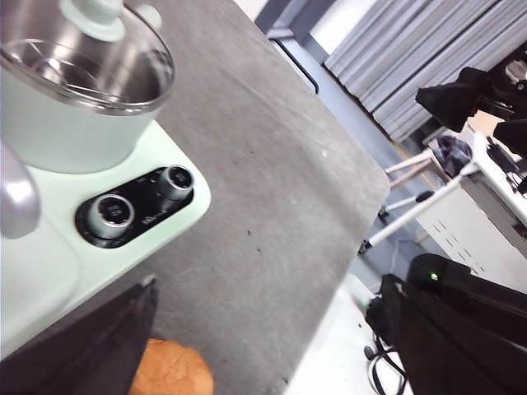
> Let me know whether the knob at (110,214) exceeds 10 mm in width.
Yes
